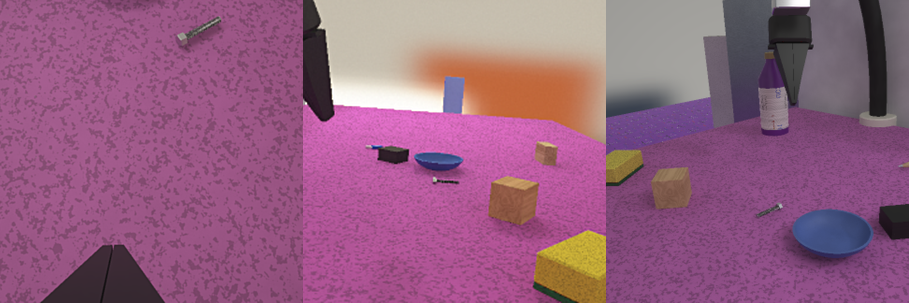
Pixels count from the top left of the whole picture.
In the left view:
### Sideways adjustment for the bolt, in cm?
Maybe 6.0 centimetres right.

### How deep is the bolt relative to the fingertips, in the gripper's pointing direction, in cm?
Around 18.2 centimetres to go.

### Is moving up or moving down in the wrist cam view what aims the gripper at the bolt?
Camera frame says up.

